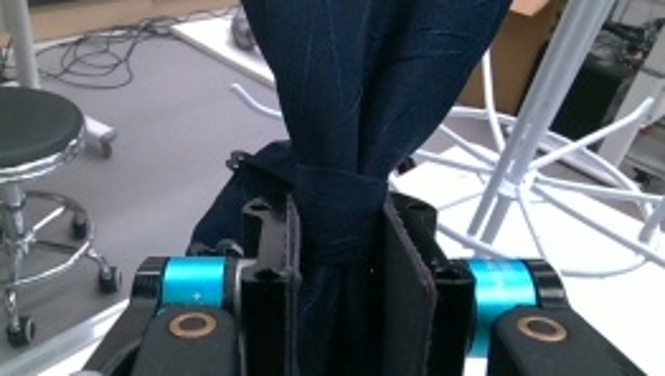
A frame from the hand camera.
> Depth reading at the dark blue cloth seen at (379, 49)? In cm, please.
9.5
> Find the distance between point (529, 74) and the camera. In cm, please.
209.9
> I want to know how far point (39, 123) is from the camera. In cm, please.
96.7
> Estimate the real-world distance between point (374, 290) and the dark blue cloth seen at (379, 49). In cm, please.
4.3
